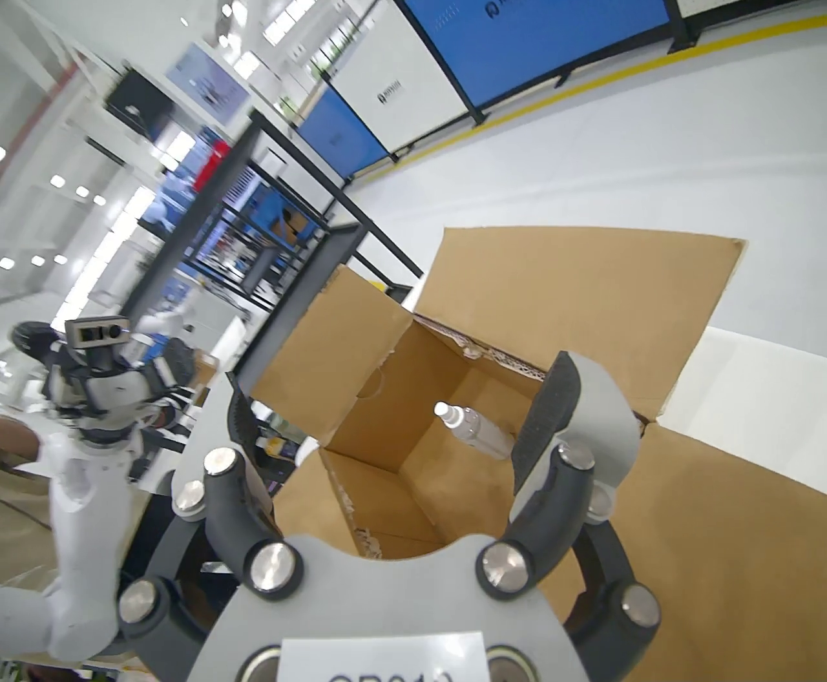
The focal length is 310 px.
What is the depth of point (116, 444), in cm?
37.8
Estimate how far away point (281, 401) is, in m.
0.425
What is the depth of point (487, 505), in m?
0.385
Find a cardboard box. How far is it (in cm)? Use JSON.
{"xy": [369, 354], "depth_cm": 43.4}
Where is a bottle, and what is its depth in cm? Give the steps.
Pixel: (466, 422)
Endpoints: (466, 442), (481, 414)
Size in the image = sqrt((481 - 466)**2 + (442 - 414)**2) = 32 px
Actual size ~ 3.5 cm
Distance from the camera = focal length * actual size / size in the image = 310 * 3.5 / 32 = 33.9 cm
